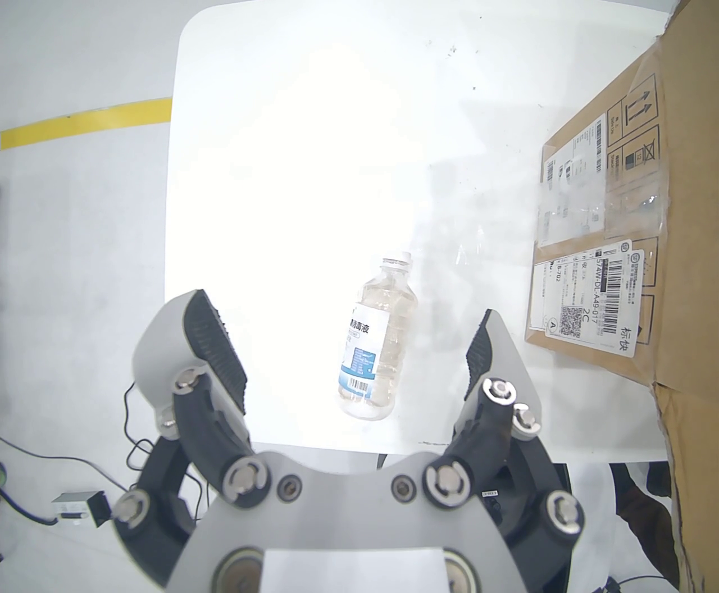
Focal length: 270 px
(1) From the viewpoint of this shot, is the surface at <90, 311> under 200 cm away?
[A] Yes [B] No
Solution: [A] Yes
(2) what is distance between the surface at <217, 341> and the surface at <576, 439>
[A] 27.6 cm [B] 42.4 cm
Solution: [B] 42.4 cm
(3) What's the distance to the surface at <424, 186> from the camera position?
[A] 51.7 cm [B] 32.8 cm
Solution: [B] 32.8 cm
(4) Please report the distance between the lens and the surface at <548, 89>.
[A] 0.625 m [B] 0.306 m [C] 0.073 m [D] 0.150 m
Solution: [B] 0.306 m
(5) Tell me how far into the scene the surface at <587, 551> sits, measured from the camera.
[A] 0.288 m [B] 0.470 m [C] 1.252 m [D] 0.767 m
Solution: [D] 0.767 m
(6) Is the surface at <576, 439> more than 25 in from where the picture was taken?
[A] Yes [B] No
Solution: [B] No
